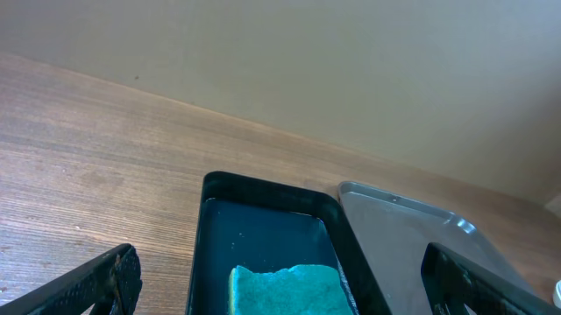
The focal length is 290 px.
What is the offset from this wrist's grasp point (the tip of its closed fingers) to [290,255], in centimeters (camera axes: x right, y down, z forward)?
(1.2, 8.0, 23.9)

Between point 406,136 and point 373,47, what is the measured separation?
0.789 feet

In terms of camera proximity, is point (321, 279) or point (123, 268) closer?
point (123, 268)

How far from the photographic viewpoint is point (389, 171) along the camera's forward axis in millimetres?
665

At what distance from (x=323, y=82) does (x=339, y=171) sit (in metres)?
0.188

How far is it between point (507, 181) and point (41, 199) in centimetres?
104.4

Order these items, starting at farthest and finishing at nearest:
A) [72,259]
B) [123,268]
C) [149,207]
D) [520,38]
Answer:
[520,38], [149,207], [72,259], [123,268]

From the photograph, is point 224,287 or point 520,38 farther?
point 520,38

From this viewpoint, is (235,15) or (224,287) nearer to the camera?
(224,287)

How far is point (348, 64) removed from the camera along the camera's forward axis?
1.884 feet

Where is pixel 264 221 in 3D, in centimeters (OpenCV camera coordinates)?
(-2.2, 8.1, 36.5)

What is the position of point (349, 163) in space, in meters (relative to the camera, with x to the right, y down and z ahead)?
(0.149, 0.010, 0.625)

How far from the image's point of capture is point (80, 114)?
423 millimetres

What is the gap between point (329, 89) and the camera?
601mm

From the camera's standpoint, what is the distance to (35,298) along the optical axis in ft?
0.200

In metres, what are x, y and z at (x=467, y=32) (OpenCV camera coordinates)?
(0.375, -0.253, 0.565)

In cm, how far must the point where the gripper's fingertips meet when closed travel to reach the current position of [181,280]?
20.5

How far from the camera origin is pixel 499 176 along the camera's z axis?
31.55 inches

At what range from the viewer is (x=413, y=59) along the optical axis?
585mm

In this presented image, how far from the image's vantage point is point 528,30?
0.577 meters

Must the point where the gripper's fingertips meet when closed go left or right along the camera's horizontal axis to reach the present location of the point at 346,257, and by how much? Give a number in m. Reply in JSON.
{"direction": "right", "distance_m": 0.080}

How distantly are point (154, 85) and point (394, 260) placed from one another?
1.706ft

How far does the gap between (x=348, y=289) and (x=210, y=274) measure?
0.152 metres

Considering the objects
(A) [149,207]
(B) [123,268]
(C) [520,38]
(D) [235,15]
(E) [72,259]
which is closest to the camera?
(B) [123,268]

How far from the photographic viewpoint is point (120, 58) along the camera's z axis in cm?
52.0

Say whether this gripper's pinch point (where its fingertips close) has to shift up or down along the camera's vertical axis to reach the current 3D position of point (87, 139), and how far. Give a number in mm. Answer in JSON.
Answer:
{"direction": "up", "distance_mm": 59}

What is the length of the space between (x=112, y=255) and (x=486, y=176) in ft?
3.123
